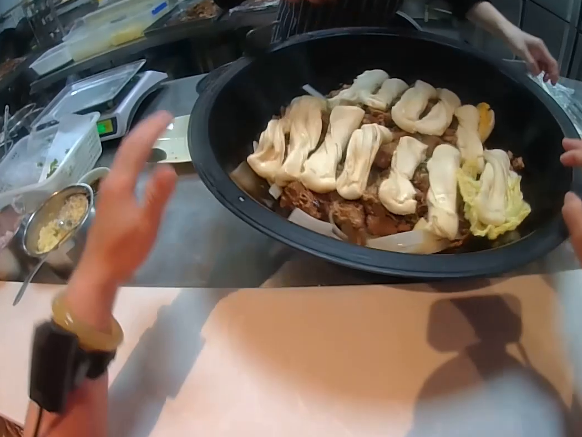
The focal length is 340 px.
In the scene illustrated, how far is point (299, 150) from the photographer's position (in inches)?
16.30

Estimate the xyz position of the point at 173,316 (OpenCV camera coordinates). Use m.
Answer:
(-0.145, 0.120, 0.392)

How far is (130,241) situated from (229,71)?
0.35m

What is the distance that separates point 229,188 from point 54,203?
16.62 inches

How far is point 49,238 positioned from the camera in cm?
49.7

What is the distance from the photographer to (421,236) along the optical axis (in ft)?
1.10

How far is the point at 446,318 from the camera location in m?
0.35

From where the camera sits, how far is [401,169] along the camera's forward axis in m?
0.38

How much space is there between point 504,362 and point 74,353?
423 millimetres

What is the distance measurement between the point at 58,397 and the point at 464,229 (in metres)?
0.44

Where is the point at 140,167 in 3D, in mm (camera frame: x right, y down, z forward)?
(-115, -41, 243)

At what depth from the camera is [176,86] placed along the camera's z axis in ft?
3.23

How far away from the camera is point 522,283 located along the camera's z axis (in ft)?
1.19

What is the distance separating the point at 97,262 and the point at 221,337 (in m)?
0.19

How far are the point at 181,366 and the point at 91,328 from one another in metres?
0.14

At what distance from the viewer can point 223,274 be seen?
1.528 feet

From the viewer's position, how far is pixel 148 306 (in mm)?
405

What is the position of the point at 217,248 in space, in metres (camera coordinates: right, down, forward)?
(-0.110, 0.044, 0.501)
